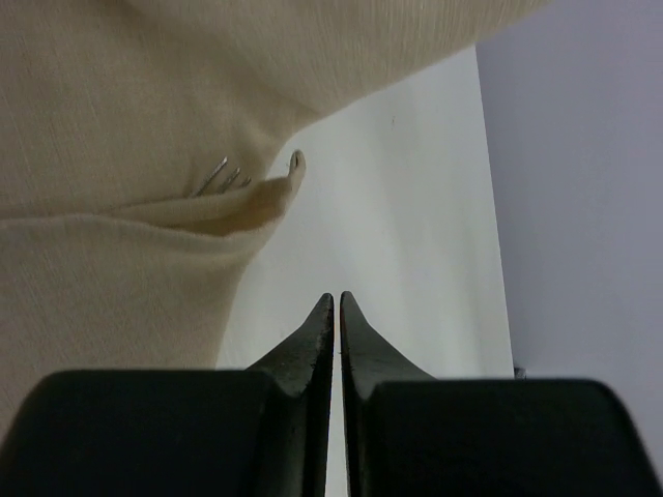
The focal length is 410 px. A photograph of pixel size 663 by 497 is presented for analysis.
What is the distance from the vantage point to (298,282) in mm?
219

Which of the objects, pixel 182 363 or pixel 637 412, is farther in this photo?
pixel 637 412

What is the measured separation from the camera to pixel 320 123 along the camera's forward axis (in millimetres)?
241

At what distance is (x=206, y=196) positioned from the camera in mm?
165

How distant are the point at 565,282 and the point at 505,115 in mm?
269

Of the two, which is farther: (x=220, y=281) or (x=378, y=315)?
(x=378, y=315)

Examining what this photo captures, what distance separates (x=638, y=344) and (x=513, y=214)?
0.851ft

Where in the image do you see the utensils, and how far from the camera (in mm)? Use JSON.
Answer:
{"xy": [212, 174], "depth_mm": 171}

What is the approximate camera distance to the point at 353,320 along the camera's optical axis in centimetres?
11.7

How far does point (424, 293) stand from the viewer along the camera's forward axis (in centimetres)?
36.0

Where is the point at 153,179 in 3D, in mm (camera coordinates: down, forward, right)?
(-27, 151, -69)

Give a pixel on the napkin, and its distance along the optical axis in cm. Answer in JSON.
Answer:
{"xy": [124, 104], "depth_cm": 14.3}

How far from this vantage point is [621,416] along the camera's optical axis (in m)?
0.032

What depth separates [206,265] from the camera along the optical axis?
0.166 meters

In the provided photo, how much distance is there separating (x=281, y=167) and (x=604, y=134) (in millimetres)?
522

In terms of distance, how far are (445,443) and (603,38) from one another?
0.650m

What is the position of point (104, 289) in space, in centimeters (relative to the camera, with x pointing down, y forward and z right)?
(1.3, 13.5, -7.8)

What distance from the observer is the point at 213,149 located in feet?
0.563

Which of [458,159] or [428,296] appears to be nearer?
[428,296]
